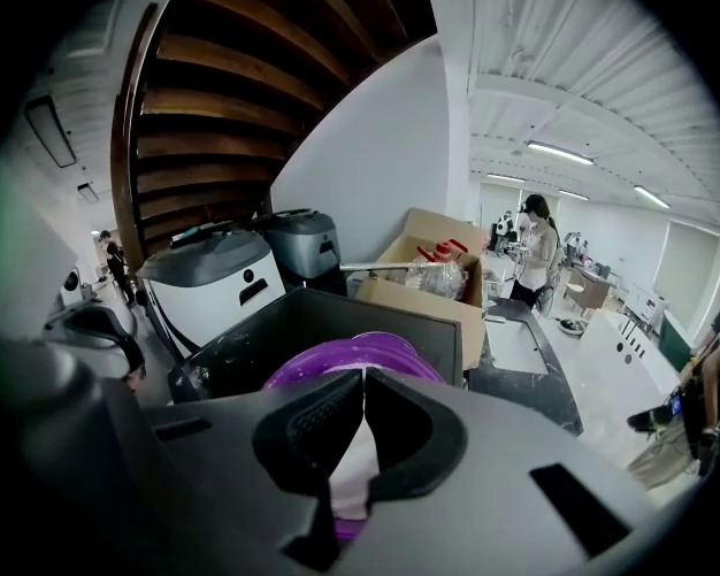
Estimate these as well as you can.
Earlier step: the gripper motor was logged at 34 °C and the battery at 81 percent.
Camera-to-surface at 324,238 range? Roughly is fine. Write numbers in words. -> One thousand one hundred ninety-one millimetres
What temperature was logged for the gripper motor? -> The gripper motor was logged at 34 °C.
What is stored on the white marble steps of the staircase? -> The steps are brown and look wooden, not white marble.
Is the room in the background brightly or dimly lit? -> Brightly
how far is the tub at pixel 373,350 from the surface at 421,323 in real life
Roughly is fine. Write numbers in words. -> Three hundred eleven millimetres
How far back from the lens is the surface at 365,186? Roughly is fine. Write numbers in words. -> One thousand two hundred fifty-three millimetres
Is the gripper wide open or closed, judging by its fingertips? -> Closed or nearly closed
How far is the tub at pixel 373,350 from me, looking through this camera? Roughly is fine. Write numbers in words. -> One hundred eighty-four millimetres
